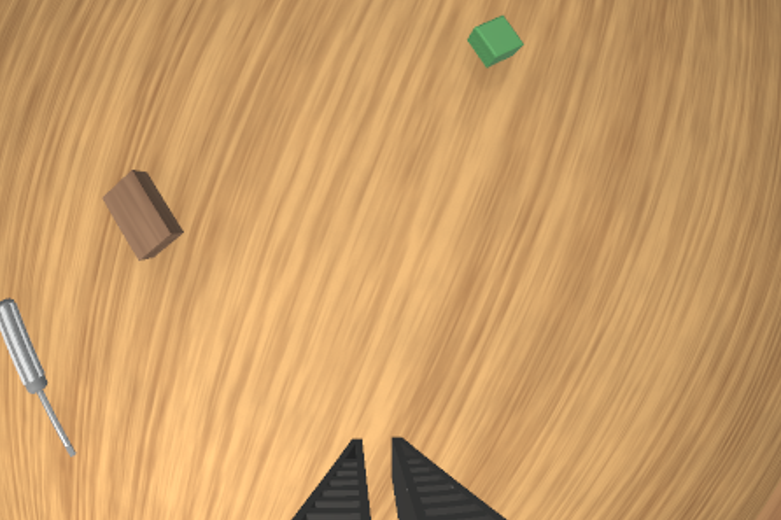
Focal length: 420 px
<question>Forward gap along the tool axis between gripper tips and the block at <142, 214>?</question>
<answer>Around 0.131 m</answer>
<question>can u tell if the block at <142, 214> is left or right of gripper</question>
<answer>Left</answer>
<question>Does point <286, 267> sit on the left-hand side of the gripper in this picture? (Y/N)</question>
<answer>Y</answer>
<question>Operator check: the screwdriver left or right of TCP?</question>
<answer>Left</answer>
